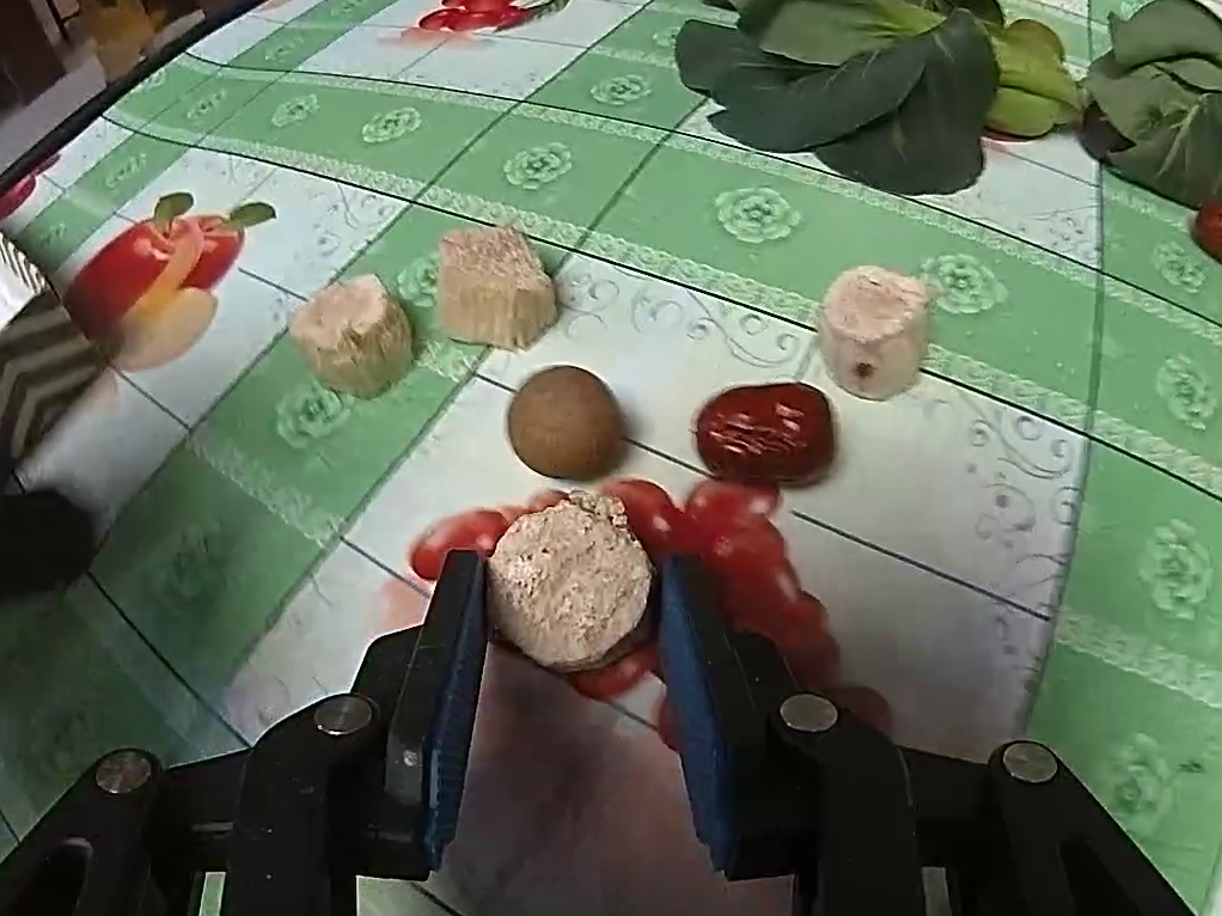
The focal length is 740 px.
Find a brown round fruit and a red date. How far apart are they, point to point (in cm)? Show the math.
Brown round fruit: at (562, 421), depth ~ 13.5 cm
Red date: at (775, 432), depth ~ 12.9 cm
Gap across the image ~ 3.8 cm
Depth gap = 13.5 - 12.9 = 0.6 cm
Total distance = sqrt(gap across the image**2 + depth gap**2) = sqrt(3.8**2 + 0.6**2) = 3.8 cm
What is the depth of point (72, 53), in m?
3.025
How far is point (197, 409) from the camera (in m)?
0.178
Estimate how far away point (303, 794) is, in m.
0.063
